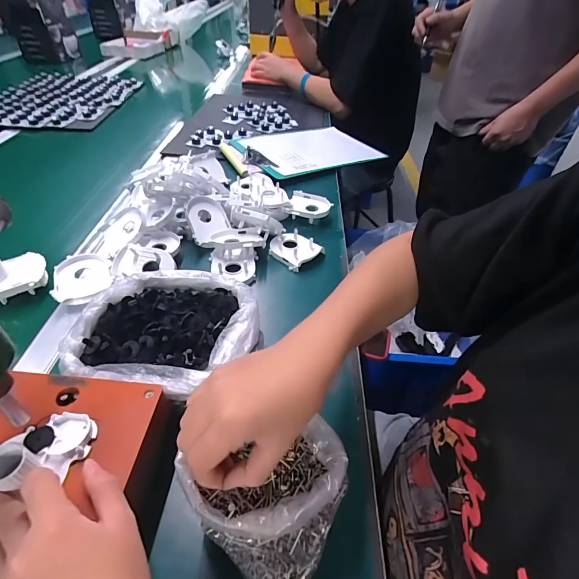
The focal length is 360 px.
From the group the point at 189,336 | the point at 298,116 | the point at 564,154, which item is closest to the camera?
the point at 189,336

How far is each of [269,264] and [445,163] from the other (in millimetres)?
613

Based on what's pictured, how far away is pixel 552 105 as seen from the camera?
2.332 feet

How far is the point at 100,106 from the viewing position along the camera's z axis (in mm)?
963

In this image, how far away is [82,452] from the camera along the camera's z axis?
0.27m

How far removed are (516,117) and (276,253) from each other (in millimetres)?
609

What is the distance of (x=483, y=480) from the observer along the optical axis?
0.724 feet

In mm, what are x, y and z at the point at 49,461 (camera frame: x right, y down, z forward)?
(-175, 126, 263)

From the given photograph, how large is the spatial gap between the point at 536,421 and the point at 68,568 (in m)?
0.27

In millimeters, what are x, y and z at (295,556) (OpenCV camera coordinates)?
(4, 186, 251)

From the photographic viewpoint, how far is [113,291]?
0.40 metres

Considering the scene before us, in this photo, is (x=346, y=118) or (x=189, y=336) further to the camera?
(x=346, y=118)

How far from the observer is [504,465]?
21.3 centimetres

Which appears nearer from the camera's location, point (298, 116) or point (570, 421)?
point (570, 421)

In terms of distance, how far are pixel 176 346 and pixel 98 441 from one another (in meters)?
0.13

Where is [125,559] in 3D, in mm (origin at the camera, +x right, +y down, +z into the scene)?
(-95, 157, 209)

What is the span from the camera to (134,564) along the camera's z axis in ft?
0.69

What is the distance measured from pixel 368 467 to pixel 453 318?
6.15 inches

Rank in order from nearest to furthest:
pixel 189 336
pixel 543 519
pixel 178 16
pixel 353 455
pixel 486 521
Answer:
pixel 543 519, pixel 486 521, pixel 353 455, pixel 189 336, pixel 178 16

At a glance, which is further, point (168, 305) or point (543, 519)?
point (168, 305)

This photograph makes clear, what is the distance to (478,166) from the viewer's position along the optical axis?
862 mm

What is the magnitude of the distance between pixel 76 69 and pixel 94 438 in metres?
1.61

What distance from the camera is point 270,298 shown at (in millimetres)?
509
